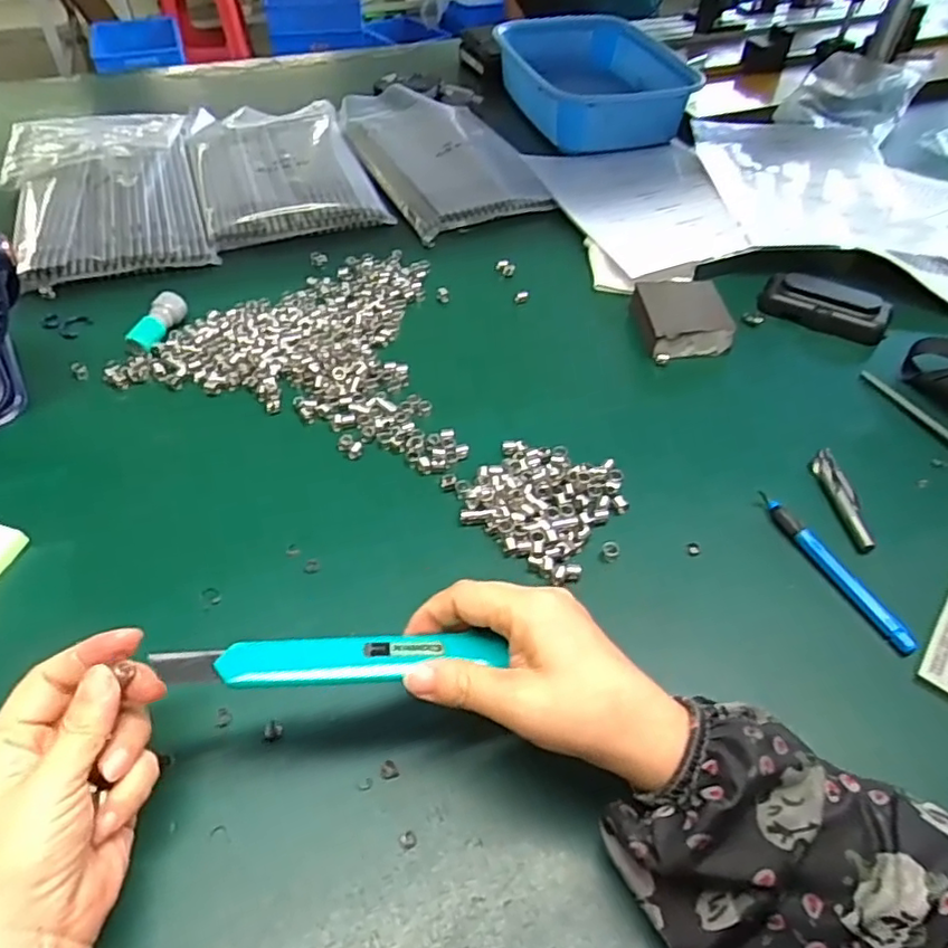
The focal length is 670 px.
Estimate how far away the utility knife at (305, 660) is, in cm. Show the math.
Opposite edges: (154, 670), (508, 651)
True size parallel to the image plane ≈ 15.5 cm
Size in pixels = sqrt((508 - 154)^2 + (670 - 651)^2) = 355 px
Depth = focal length * true size / size in pixels = 670 * 15.5 / 355 = 29.3 cm
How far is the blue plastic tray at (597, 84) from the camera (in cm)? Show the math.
Opposite edges: (502, 79), (703, 79)
True size parallel to the image plane ≈ 26.6 cm
Size in pixels = 703 - 502 = 201 px
Depth = focal length * true size / size in pixels = 670 * 26.6 / 201 = 88.7 cm
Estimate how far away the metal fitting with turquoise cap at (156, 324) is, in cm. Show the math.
Opposite edges: (180, 295), (138, 348)
True size parallel to the image plane ≈ 5.6 cm
Size in pixels = sqrt((180 - 138)^2 + (348 - 295)^2) = 68 px
Depth = focal length * true size / size in pixels = 670 * 5.6 / 68 = 55.2 cm
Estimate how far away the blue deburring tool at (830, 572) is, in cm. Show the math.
Opposite edges: (760, 492), (913, 652)
True size parallel to the image plane ≈ 13.4 cm
Size in pixels = sqrt((913 - 760)^2 + (652 - 492)^2) = 221 px
Depth = focal length * true size / size in pixels = 670 * 13.4 / 221 = 40.6 cm
